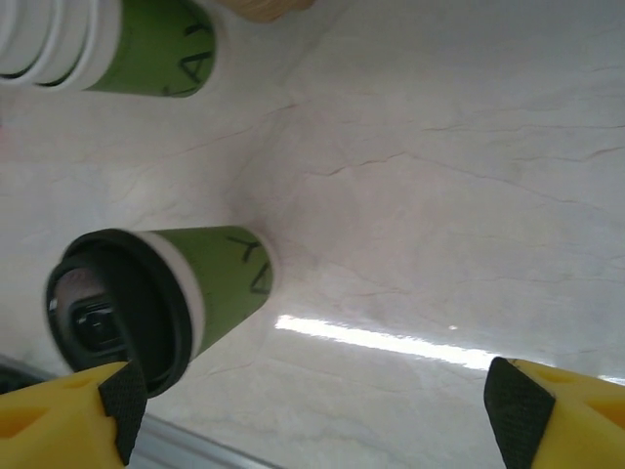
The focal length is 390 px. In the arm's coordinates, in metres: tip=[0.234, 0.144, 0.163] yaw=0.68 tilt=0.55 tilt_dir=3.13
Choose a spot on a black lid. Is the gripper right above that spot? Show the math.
Black lid: pixel (115, 305)
Spot straight below the gripper: (423, 264)
Gap right in the image ≈ -0.109 m
Gap up in the image ≈ -0.002 m
Image right, in the arm's axes = (cos(yaw), sin(yaw)) = (cos(0.68), sin(0.68)) = (0.778, 0.629)
Image up, in the arm's axes = (-sin(yaw), cos(yaw)) = (-0.629, 0.778)
Move = gap right × image right + gap up × image up = -0.109 × (0.778, 0.629) + (-0.002) × (-0.629, 0.778) = (-0.084, -0.070) m
New position = tip + move = (0.234, 0.144) + (-0.084, -0.070) = (0.150, 0.074) m
Distance to move = √((-0.084)² + (-0.070)²) = 0.109 m
Lined up (within 0.02 m)? 0.109 ≥ 0.02, so no
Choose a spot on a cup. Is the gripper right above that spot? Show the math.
Cup: pixel (150, 298)
Spot straight below the gripper: (423, 264)
Gap right in the image ≈ -0.101 m
Gap up in the image ≈ -0.002 m
Image right, in the arm's axes = (cos(yaw), sin(yaw)) = (cos(0.68), sin(0.68)) = (0.778, 0.629)
Image up, in the arm's axes = (-sin(yaw), cos(yaw)) = (-0.629, 0.778)
Move = gap right × image right + gap up × image up = -0.101 × (0.778, 0.629) + (-0.002) × (-0.629, 0.778) = (-0.077, -0.065) m
New position = tip + move = (0.234, 0.144) + (-0.077, -0.065) = (0.157, 0.079) m
Distance to move = √((-0.077)² + (-0.065)²) = 0.101 m
Lined up (within 0.02 m)? 0.101 ≥ 0.02, so no
